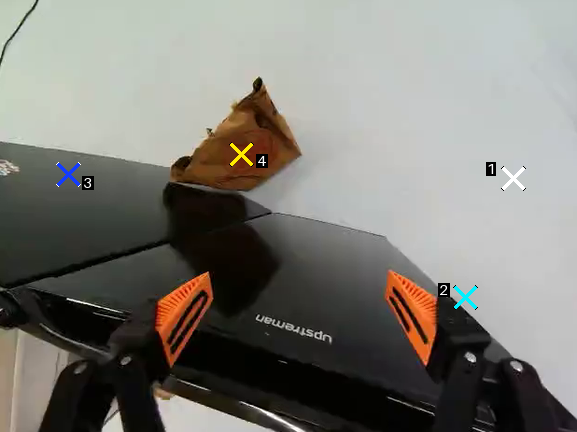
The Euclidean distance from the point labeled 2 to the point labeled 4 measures 101 centimeters.
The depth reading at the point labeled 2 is 83 centimeters.
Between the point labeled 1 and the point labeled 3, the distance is 129 centimeters.
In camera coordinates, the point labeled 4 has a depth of 77 centimeters.
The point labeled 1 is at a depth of 78 centimeters.
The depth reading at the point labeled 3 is 44 centimeters.
